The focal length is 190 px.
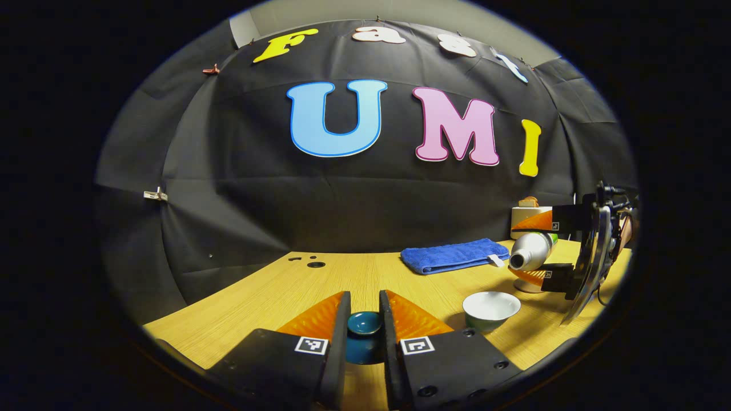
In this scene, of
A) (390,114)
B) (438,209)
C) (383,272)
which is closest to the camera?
(383,272)

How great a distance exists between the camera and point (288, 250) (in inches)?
24.63

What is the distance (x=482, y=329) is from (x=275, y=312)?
304 millimetres

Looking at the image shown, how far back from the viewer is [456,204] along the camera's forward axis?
0.602 meters

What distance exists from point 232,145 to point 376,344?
712mm

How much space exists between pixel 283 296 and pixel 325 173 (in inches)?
16.21

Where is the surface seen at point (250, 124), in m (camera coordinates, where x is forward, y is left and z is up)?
(0.478, 0.391, 0.335)

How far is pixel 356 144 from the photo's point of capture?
0.524m

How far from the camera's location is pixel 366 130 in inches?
20.23

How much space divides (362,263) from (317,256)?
180 millimetres

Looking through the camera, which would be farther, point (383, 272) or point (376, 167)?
point (376, 167)

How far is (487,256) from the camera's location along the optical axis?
16.95 inches

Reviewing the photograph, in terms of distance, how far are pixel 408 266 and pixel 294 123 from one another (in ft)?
2.004

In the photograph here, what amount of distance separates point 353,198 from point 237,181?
1.368 feet

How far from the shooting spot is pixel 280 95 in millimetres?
463

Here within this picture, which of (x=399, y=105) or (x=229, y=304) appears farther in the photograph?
(x=399, y=105)

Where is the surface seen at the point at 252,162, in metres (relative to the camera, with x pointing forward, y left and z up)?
(0.514, 0.375, 0.177)

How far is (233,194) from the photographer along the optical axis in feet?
1.713

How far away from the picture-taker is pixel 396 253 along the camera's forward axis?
630 millimetres

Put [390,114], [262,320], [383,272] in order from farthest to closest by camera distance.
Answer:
[390,114] > [383,272] > [262,320]

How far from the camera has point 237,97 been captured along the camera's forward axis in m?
0.442

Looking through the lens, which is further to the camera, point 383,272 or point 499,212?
point 499,212

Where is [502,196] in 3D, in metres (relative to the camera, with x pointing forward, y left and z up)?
(0.603, -0.578, 0.063)
